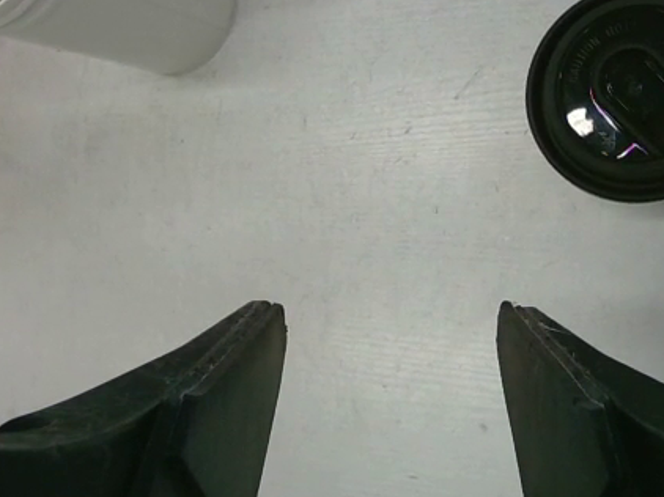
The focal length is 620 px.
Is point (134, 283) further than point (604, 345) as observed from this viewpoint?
Yes

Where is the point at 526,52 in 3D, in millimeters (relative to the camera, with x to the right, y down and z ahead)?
(110, -111, 335)

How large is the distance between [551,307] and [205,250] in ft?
0.780

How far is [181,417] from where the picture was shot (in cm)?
8.2

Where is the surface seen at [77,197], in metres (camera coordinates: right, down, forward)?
(-0.195, -0.040, 0.496)

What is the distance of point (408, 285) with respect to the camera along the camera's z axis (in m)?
0.379

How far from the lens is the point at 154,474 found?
74 millimetres

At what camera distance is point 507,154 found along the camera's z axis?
13.56 inches

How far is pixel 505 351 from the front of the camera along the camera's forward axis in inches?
5.47

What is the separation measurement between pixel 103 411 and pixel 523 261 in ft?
0.980

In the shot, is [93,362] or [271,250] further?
[93,362]

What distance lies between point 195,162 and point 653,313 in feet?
1.016

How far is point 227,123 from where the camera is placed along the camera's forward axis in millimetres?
429

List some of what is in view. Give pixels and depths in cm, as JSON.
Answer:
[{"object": "takeout coffee", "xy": [642, 90], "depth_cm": 22.1}]

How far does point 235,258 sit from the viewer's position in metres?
0.435

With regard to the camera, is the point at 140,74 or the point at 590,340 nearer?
the point at 590,340

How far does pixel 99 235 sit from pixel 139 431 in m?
0.445

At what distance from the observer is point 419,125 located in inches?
14.44
